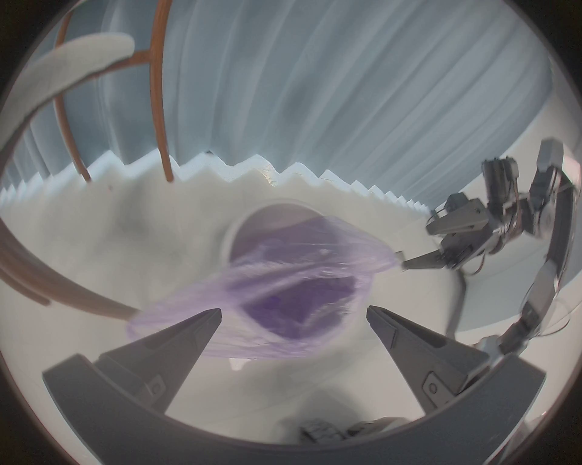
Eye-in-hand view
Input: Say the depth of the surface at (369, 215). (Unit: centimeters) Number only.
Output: 84
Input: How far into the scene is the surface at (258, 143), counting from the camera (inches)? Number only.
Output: 22
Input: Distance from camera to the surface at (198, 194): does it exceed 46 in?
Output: No
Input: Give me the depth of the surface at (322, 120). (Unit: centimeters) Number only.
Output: 53
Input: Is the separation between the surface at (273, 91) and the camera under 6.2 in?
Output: No
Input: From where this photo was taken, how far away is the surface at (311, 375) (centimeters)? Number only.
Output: 34
